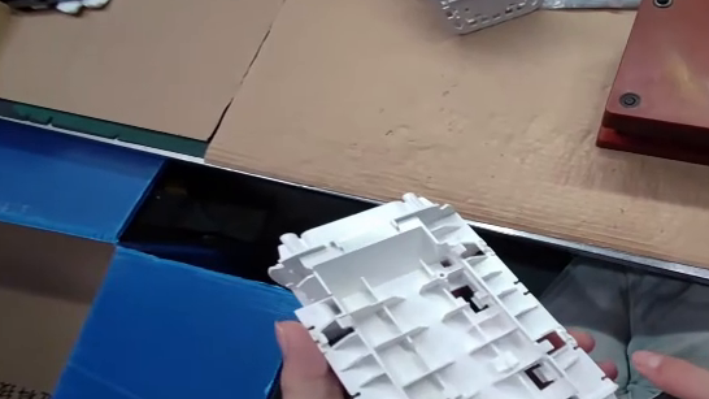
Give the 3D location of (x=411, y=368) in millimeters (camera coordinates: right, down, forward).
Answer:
(19, 87, 160)

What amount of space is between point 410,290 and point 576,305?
0.269 metres

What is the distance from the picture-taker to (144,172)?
487 mm

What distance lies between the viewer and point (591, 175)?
0.274m

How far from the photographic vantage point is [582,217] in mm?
265

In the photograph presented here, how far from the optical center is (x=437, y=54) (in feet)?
1.170

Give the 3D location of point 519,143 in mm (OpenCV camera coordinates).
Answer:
(118, -59, 307)

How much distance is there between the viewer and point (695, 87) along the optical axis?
20.3 cm

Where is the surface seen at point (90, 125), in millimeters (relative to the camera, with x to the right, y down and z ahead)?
(-193, -73, 467)

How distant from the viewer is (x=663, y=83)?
0.704 ft

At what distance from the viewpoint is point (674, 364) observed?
0.112m

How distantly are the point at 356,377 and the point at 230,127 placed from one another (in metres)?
0.310

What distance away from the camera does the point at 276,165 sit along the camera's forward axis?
1.259 ft

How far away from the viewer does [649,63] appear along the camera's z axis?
0.222m
